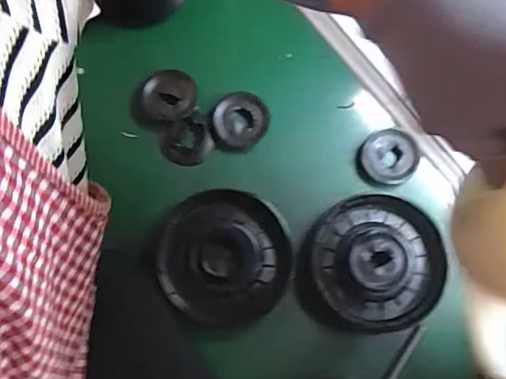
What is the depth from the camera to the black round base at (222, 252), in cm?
53.0
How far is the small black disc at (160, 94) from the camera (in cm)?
55.8
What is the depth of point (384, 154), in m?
0.548
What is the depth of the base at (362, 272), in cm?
53.2
